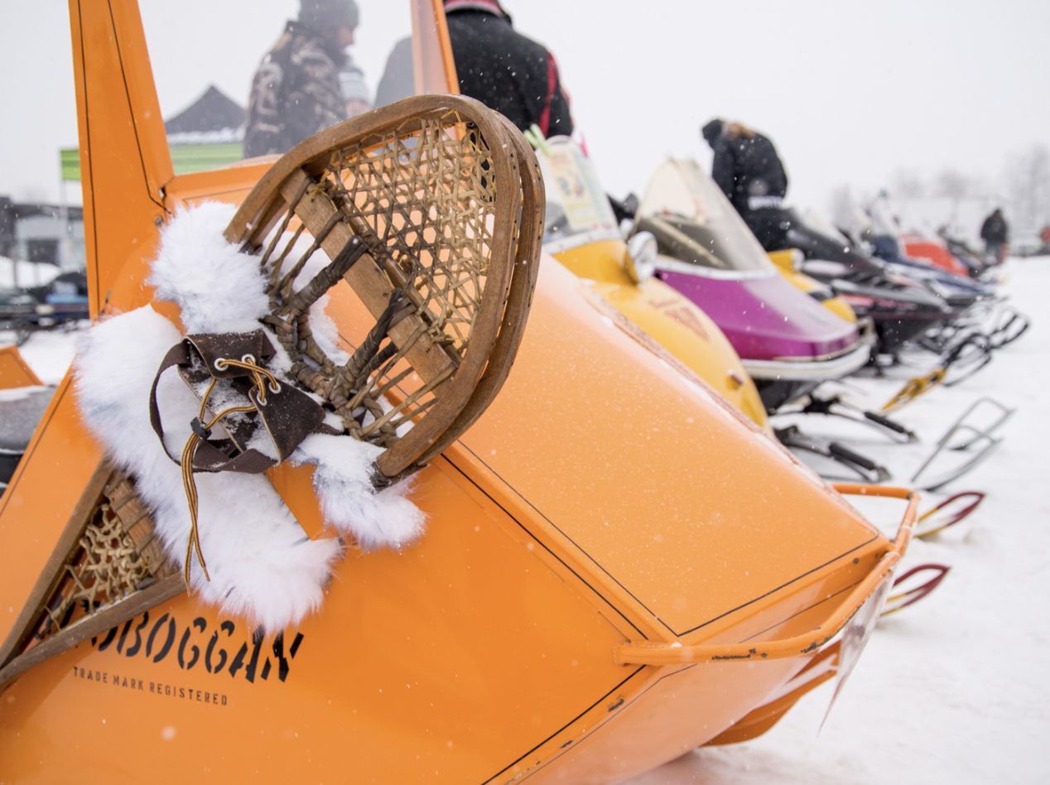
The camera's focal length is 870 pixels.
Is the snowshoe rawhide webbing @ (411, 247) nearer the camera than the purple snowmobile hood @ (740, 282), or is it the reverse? the snowshoe rawhide webbing
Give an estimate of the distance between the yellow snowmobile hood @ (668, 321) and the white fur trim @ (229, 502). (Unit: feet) 3.8 feet
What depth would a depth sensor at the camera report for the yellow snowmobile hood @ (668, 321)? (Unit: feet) 6.2 feet
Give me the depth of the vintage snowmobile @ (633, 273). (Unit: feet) 6.5 feet
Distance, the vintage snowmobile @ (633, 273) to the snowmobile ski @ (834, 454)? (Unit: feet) 2.7 feet
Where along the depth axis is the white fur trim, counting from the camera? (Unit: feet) 3.1 feet
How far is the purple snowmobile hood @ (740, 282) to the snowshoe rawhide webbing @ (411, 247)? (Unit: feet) 6.0 feet
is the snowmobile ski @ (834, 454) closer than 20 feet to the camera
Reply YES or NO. YES
